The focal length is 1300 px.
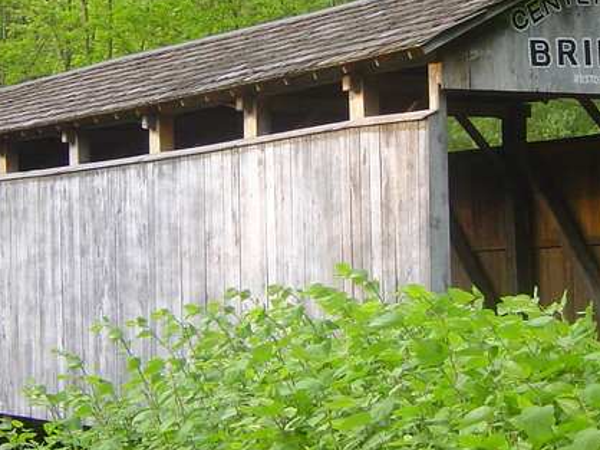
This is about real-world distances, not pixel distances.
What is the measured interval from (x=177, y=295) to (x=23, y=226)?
2.37 m

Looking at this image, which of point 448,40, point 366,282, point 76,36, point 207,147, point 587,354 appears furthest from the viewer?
point 76,36

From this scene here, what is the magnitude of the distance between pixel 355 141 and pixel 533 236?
9.93 feet

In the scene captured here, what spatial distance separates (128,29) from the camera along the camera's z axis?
22444 millimetres

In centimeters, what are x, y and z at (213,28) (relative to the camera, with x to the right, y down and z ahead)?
(-152, -345, 2276)

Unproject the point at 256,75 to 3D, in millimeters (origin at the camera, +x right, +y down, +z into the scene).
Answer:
(-301, -1029, 8929)

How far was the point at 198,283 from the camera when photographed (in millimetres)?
9844

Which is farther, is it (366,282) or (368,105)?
(368,105)

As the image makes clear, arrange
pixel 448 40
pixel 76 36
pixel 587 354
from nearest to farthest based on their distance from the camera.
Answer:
pixel 587 354 < pixel 448 40 < pixel 76 36

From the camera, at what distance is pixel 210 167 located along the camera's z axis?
9735 millimetres

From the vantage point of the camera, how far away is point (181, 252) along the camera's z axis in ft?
33.0

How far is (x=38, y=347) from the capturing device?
11.6 m

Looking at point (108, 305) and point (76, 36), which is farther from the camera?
point (76, 36)

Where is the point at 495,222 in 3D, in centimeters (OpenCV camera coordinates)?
(167, -2, 1103)

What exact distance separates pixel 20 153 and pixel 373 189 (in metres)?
6.87

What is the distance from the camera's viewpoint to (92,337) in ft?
35.4

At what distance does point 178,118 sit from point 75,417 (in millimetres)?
5617

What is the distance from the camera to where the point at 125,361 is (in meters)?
10.3

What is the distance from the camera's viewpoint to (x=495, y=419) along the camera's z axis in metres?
4.39

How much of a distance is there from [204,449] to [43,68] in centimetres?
1989

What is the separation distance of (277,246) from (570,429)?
5.16 meters

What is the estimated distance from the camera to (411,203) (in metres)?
7.80
